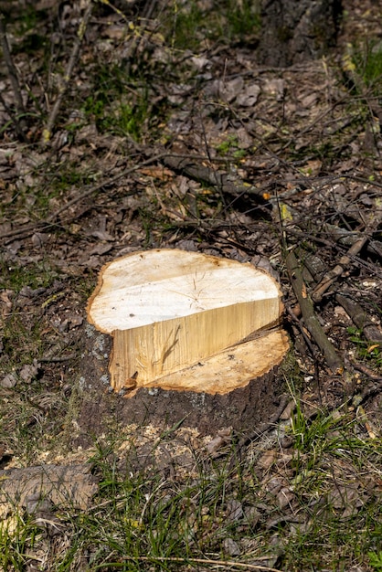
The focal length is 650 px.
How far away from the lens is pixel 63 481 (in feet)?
9.20

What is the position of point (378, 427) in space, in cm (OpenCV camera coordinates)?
(88, 66, 305)

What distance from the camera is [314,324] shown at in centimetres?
344

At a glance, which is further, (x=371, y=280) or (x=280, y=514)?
(x=371, y=280)

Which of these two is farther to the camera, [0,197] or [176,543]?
[0,197]

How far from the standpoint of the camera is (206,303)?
3135 millimetres

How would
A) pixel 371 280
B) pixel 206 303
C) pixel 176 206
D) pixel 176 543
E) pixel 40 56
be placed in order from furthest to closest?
1. pixel 40 56
2. pixel 176 206
3. pixel 371 280
4. pixel 206 303
5. pixel 176 543

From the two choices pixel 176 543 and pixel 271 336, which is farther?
pixel 271 336

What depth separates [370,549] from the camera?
2.52m

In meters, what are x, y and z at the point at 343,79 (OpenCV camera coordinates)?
(1.28, -1.73, 5.48)

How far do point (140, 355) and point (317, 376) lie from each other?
892 mm

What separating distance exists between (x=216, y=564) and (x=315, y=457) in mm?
667

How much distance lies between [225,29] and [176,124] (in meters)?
1.47

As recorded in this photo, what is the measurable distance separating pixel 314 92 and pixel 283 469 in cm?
367

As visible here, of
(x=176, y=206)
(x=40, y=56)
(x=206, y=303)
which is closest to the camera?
(x=206, y=303)

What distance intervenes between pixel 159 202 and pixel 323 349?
5.81 ft

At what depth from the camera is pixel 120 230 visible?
454cm

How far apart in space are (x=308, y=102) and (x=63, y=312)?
9.44ft

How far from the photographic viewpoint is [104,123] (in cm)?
525

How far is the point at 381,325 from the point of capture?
3.58 metres

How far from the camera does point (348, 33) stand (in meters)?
6.21

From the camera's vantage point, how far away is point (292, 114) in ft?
17.6

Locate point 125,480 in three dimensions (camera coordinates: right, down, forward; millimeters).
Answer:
(-280, 834, 2801)
